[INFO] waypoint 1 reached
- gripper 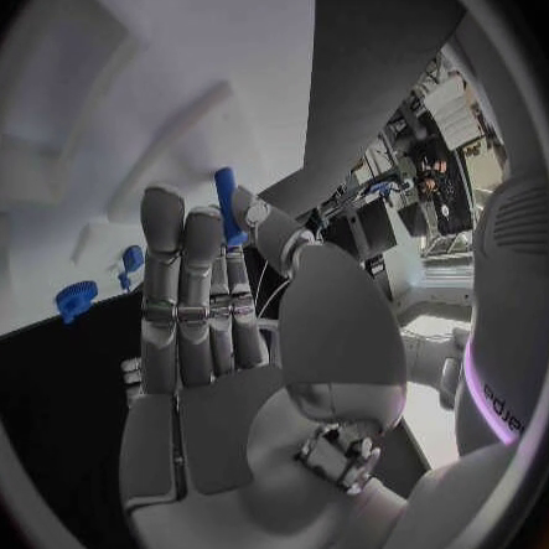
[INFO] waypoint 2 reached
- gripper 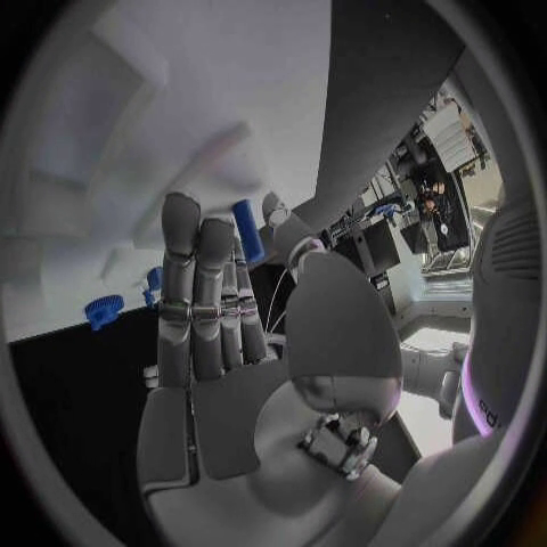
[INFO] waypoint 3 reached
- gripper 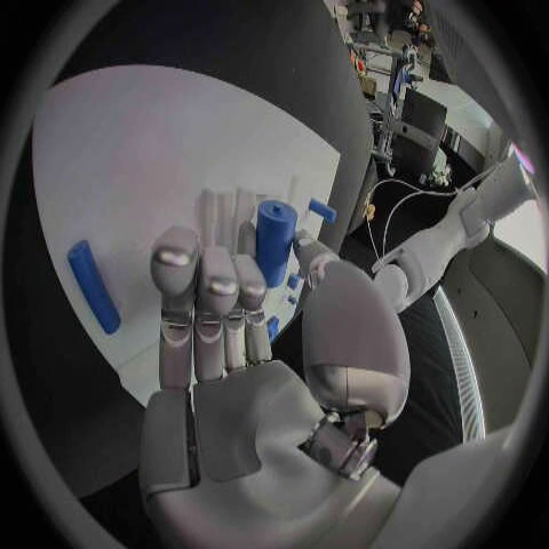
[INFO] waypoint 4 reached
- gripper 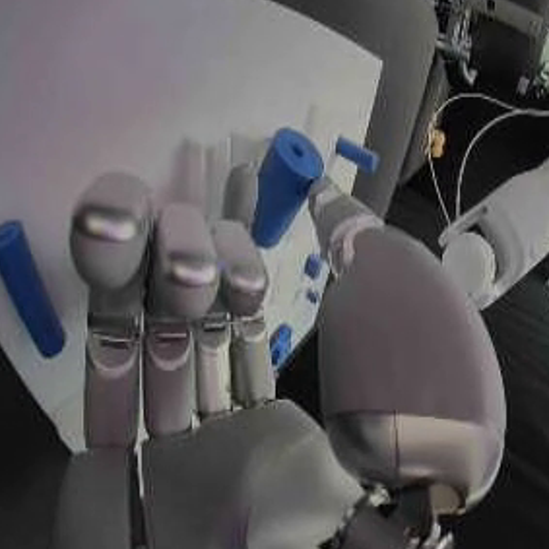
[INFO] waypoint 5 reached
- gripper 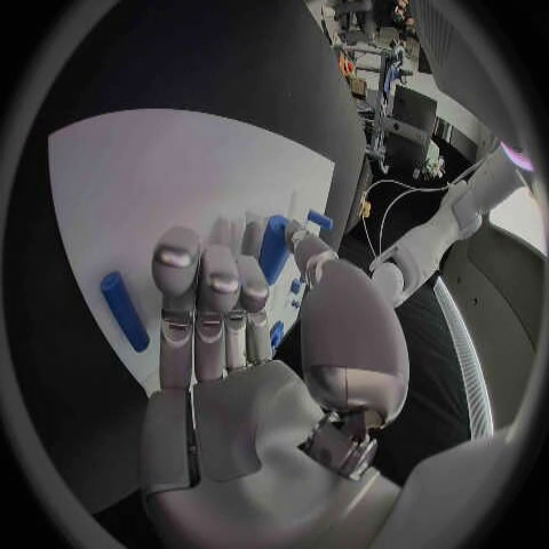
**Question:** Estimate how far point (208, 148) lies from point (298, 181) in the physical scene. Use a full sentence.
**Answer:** Point (298, 181) and point (208, 148) sit about 137 millimetres from each other.

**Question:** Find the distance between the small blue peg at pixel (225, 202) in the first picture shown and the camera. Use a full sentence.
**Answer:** Measured from the camera, the small blue peg at pixel (225, 202) in the first picture shown is 115 millimetres away.

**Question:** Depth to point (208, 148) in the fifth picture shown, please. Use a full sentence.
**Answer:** The camera sees point (208, 148) in the fifth picture shown at a depth of 90 millimetres.

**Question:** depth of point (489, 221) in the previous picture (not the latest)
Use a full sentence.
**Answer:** Point (489, 221) in the previous picture (not the latest) appears at a camera distance of 317 millimetres.

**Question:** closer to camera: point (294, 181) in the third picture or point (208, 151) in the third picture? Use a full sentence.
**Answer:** For point (294, 181) in the third picture versus point (208, 151) in the third picture, closer to the camera is point (208, 151) in the third picture.

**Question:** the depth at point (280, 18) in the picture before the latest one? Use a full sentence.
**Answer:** The depth of point (280, 18) in the picture before the latest one is 127 millimetres.

